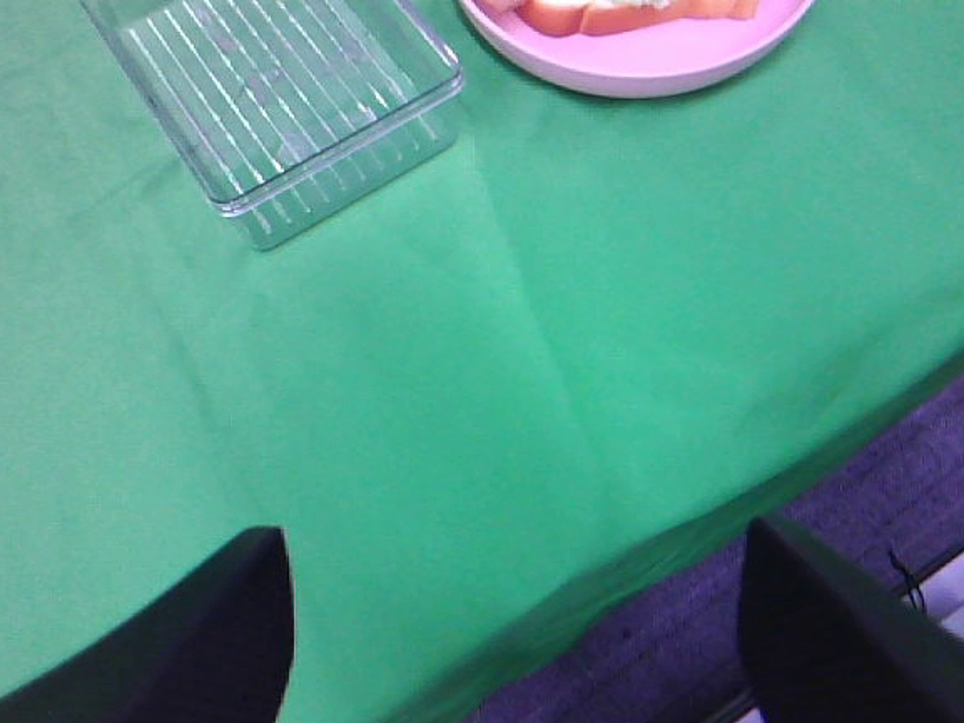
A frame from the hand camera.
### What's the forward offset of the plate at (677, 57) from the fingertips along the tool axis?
378 millimetres.

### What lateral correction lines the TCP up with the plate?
Right 95 millimetres.

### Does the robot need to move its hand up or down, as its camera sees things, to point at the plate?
Up.

